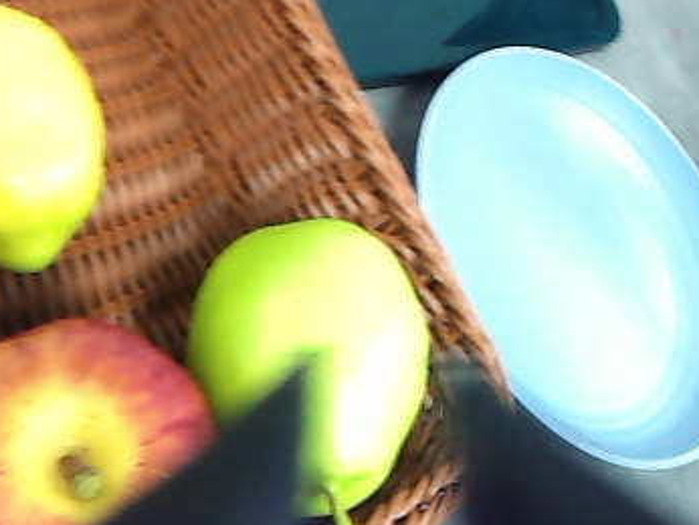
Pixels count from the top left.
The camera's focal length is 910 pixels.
By my estimate, the basket at [227, 9] is 0.322m from the camera.
Measured point to point, the point at [691, 162] and the basket at [227, 9] are 0.273m apart.
Measured from the camera, the point at [669, 481] is 0.415m away.
The distance between the lens and the point at [479, 457] is 0.114m.
Looking through the camera, the point at [100, 451] is about 0.212m away.
The scene depth at the point at [21, 33] is 0.253m.
Comparing the point at [287, 7] and the point at [3, 364], the smaller distance from the camera belongs to the point at [3, 364].
